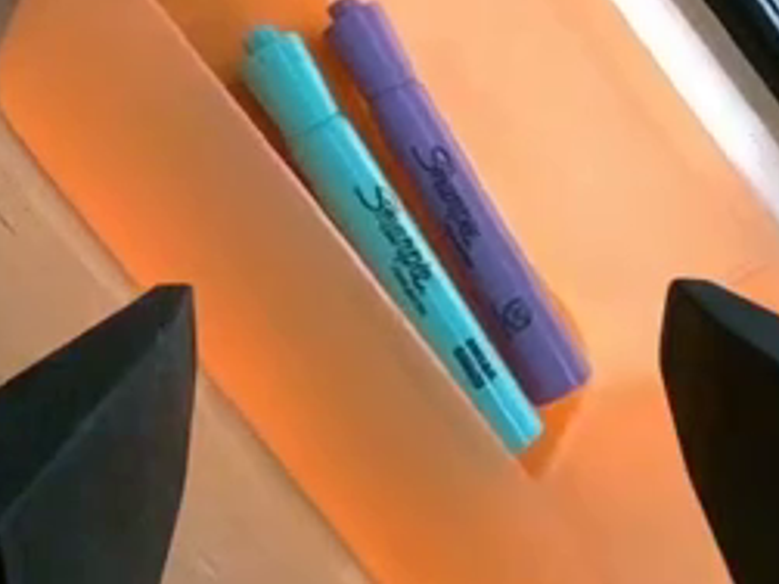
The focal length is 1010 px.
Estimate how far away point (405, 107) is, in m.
0.271
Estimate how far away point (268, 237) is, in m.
0.178
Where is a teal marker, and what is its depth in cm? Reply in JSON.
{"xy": [386, 225], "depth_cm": 24.7}
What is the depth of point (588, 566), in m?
0.177
